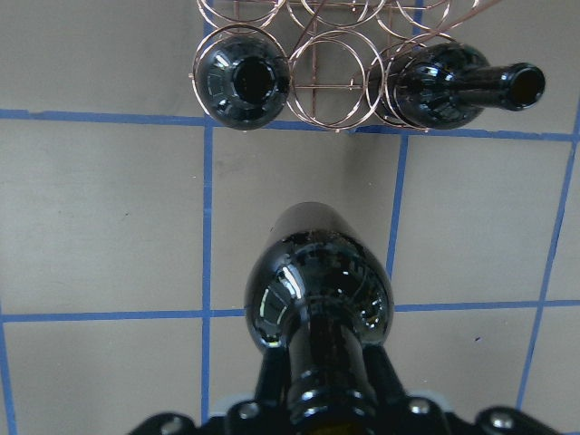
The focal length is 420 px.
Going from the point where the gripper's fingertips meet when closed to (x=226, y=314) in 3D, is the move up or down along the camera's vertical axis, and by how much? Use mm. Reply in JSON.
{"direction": "down", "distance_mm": 70}

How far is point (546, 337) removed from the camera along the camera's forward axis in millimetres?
632

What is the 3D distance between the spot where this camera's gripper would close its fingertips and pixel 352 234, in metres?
0.080

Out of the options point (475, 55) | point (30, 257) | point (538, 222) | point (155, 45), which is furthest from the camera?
point (538, 222)

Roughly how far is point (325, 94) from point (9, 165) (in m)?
0.363

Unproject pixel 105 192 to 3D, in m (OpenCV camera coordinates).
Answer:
(-0.219, -0.025, 0.482)

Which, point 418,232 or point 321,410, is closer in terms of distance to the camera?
point 321,410

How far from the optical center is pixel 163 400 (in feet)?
1.837

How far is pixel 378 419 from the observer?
116mm

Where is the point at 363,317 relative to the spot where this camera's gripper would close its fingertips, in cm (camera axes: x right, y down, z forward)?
(1.9, -1.5, 2.3)

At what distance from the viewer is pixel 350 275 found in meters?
0.187

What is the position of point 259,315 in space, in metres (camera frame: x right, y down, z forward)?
(-0.017, 0.047, 0.194)

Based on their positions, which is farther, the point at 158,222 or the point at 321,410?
the point at 158,222

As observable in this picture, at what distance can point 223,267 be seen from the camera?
0.526 metres

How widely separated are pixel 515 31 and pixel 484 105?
29.6 centimetres

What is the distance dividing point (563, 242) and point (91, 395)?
678 mm

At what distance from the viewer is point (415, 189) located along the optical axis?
1.768 feet

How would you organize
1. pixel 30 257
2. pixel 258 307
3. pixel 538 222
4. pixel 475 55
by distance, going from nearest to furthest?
1. pixel 258 307
2. pixel 475 55
3. pixel 30 257
4. pixel 538 222

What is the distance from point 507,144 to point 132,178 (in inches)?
18.44

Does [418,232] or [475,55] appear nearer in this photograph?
[475,55]

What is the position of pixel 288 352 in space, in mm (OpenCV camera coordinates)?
(-2, 49, 148)

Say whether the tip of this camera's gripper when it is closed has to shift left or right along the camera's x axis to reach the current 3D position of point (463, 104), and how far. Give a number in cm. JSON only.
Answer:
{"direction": "right", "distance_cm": 11.7}

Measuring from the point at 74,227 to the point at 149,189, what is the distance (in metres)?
0.096

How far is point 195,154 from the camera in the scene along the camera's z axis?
487 mm

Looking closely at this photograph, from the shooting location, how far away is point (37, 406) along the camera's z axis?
1.756ft

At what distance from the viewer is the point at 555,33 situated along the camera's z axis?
0.515m

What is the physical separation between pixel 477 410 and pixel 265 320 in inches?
23.68
